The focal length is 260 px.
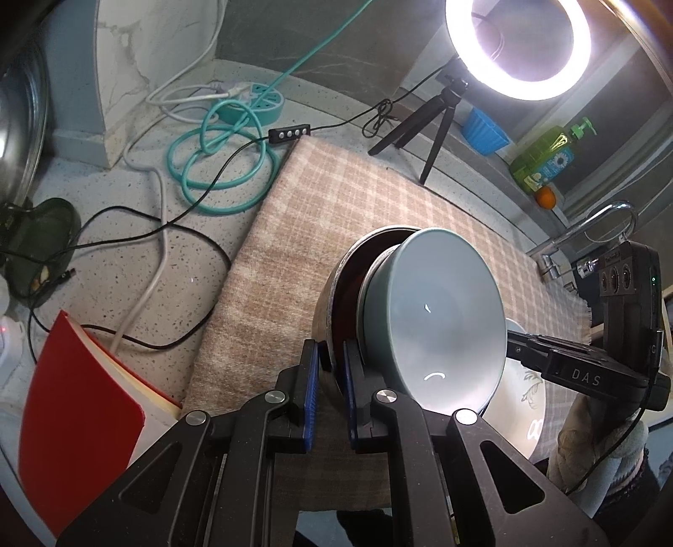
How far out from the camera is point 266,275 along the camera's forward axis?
0.721ft

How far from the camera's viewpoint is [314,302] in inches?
8.93

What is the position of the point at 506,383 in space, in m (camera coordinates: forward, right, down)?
(0.249, 0.217, 0.130)

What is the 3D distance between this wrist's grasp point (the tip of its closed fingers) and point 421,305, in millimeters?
55

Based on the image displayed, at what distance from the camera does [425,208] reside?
13.77 inches

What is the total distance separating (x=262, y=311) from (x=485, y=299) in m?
0.172

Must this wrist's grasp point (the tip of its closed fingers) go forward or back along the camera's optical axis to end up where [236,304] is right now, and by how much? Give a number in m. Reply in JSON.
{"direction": "forward", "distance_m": 0.066}

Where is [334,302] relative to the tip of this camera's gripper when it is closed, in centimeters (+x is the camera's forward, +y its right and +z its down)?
(0.4, 0.1, -2.3)

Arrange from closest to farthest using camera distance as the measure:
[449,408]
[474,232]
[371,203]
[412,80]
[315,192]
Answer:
[449,408]
[315,192]
[371,203]
[474,232]
[412,80]

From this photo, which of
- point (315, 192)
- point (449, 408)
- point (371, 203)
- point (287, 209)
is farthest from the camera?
point (371, 203)

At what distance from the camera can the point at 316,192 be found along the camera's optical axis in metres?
0.279

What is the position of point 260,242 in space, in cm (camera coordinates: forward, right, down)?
(22.5, -6.4, -3.4)

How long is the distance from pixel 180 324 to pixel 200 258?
6.8 centimetres

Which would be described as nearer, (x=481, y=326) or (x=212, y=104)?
(x=481, y=326)

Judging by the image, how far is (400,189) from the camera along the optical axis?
34.5cm

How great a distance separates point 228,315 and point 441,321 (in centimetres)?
15.4

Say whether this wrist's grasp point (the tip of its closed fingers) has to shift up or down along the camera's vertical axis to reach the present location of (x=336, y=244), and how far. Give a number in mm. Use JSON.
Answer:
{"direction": "up", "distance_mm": 70}

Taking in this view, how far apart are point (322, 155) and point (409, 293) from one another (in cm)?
25.1

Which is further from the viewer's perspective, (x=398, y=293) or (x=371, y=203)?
(x=371, y=203)

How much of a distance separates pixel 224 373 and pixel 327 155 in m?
0.284

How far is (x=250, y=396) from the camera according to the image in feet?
0.574

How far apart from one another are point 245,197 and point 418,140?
14.47 inches

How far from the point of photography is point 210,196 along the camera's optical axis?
261 millimetres

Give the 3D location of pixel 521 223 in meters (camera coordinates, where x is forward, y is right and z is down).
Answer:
(0.553, 0.514, -0.152)

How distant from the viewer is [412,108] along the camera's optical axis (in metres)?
0.406

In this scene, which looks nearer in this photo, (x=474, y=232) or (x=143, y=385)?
(x=143, y=385)

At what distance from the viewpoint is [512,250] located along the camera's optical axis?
432 millimetres
